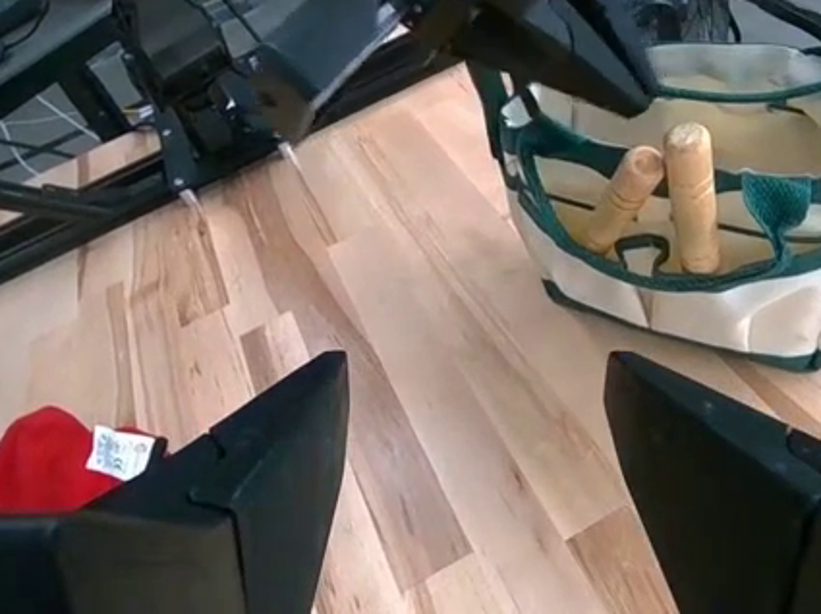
If every pixel's y were replaced by height minus y, which side would the wooden handle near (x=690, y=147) land on, right or left? Format: JSON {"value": "right"}
Which way should the gripper move sideways to bump into the wooden handle, left or right, from the camera's view? Format: JSON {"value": "right"}
